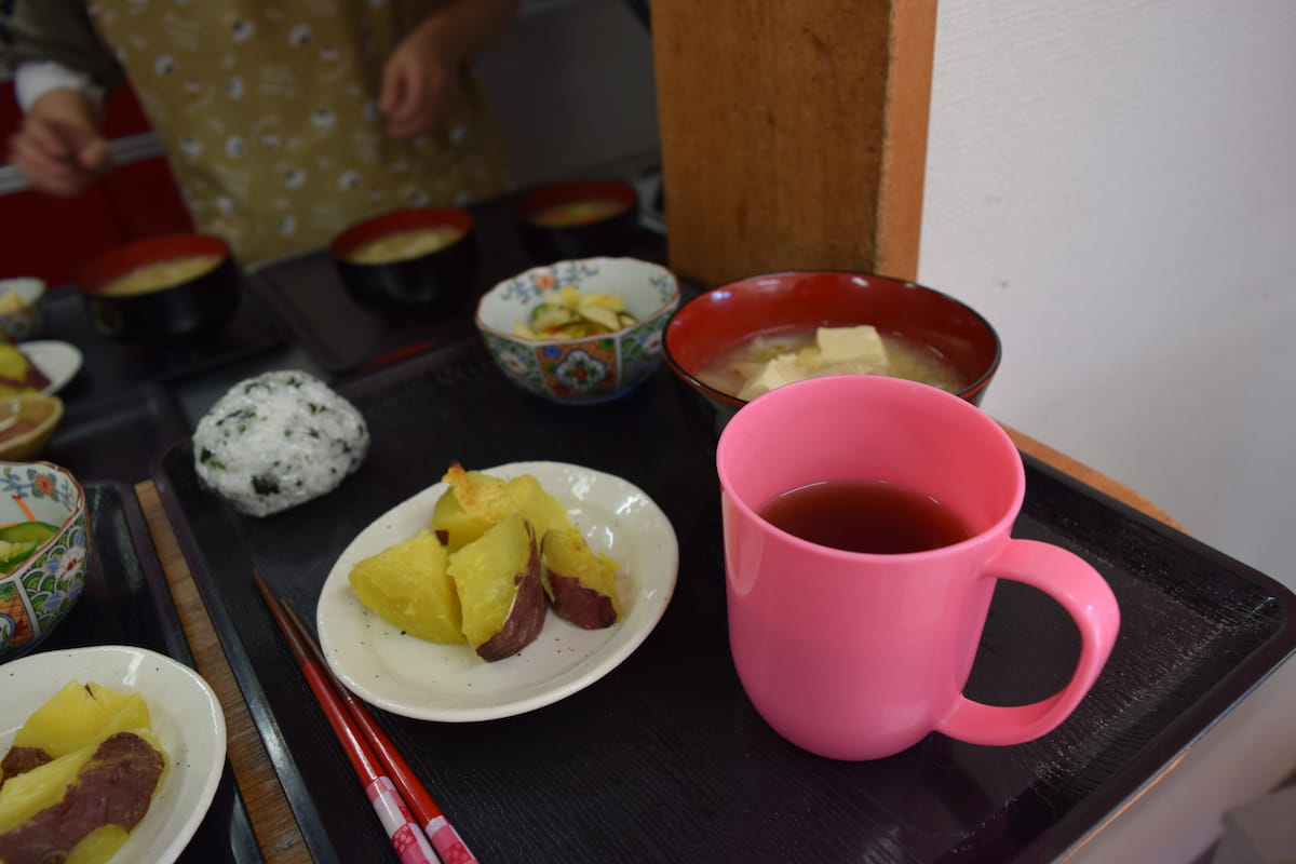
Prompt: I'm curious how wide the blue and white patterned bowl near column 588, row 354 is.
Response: about 0.082 m

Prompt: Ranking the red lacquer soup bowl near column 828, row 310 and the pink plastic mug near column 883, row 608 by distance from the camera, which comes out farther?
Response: the red lacquer soup bowl

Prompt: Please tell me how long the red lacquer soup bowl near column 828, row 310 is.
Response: about 0.122 m

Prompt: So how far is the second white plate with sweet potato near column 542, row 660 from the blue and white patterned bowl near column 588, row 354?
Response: about 0.143 m

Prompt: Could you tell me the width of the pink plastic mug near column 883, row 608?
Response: about 0.109 m

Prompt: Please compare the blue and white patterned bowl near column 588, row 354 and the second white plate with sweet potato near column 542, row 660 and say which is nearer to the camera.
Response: the second white plate with sweet potato

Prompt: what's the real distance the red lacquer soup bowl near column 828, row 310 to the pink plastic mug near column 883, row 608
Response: about 0.171 m

